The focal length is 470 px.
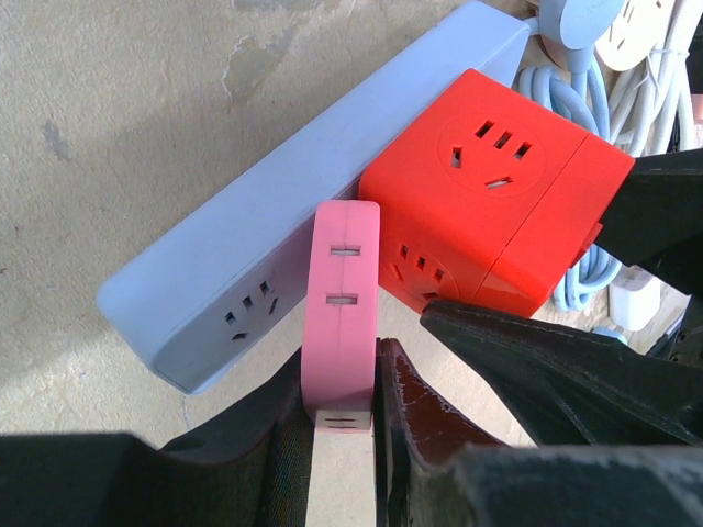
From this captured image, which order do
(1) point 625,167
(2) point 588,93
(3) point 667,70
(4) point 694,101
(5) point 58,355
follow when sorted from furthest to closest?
(4) point 694,101 > (3) point 667,70 > (2) point 588,93 > (5) point 58,355 > (1) point 625,167

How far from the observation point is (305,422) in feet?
0.329

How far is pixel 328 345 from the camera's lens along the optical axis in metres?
0.103

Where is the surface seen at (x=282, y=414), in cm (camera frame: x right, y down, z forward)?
(-1.3, 2.8, 8.8)

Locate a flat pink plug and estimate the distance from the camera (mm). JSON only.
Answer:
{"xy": [344, 286], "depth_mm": 110}

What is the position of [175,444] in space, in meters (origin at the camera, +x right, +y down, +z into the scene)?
(-0.028, 0.029, 0.076)

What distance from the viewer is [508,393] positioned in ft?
0.456

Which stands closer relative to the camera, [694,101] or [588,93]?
[588,93]

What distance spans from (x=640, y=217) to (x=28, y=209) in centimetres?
18.7

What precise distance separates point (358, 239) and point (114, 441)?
8.5 centimetres

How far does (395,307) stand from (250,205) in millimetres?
117

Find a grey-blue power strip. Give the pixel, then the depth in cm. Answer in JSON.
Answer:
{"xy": [233, 264], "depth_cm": 12.3}

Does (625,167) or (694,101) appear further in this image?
(694,101)

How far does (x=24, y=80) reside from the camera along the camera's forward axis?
127 millimetres

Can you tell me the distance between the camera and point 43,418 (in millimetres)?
152

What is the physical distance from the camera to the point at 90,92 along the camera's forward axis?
0.136 metres

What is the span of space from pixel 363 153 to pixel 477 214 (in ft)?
0.130

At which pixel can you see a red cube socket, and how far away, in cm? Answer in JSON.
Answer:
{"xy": [487, 208], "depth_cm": 12.2}

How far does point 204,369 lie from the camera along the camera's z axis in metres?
0.134

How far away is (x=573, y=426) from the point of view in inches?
4.84
